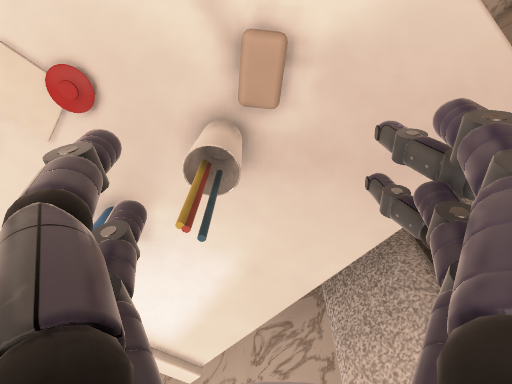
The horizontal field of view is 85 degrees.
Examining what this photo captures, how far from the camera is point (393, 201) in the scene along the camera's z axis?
0.666 ft

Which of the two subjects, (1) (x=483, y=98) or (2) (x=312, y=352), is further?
(2) (x=312, y=352)

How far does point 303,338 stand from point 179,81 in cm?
90.5

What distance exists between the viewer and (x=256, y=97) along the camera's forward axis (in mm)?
357

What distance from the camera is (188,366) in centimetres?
75.6

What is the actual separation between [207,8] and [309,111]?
0.179 metres

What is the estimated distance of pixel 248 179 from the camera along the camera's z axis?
0.455m

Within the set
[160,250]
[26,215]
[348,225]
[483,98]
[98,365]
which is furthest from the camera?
[160,250]

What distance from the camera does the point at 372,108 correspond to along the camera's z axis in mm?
389

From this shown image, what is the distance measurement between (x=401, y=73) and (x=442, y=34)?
58 millimetres

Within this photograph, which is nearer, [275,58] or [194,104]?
[275,58]

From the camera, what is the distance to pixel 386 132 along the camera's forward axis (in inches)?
8.01

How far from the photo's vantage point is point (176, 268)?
57.0cm

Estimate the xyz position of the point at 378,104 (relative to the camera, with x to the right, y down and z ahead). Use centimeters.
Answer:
(16.8, -12.0, 38.6)

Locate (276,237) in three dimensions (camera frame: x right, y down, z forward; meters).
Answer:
(0.038, 0.084, 0.520)

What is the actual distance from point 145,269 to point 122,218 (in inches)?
18.59

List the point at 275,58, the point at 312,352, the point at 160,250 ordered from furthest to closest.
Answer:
the point at 312,352 > the point at 160,250 > the point at 275,58

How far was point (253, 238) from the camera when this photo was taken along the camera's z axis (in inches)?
20.57

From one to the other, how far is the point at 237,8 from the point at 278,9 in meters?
0.048

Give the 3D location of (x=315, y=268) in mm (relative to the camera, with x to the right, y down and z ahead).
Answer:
(119, 153, 562)

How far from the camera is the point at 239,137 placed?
390 mm

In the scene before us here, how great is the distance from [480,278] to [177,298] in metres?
0.650

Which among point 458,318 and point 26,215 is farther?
point 26,215
